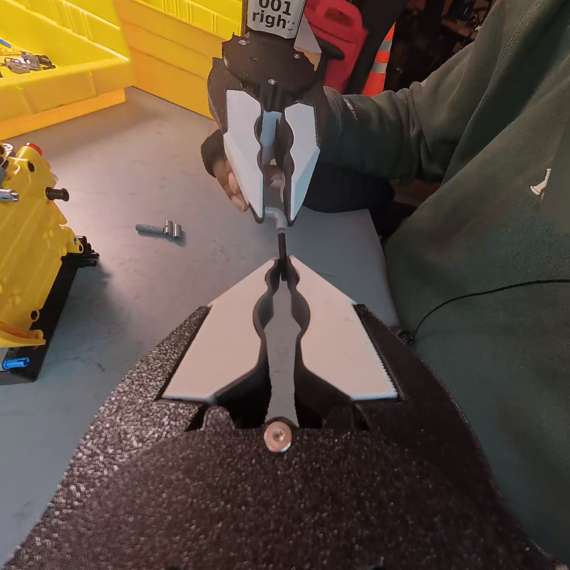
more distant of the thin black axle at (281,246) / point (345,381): the thin black axle at (281,246)
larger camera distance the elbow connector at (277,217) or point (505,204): point (505,204)
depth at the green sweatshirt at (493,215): 7.6 inches
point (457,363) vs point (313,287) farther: point (457,363)
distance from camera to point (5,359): 5.0 inches
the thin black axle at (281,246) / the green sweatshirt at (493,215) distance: 7.1 inches
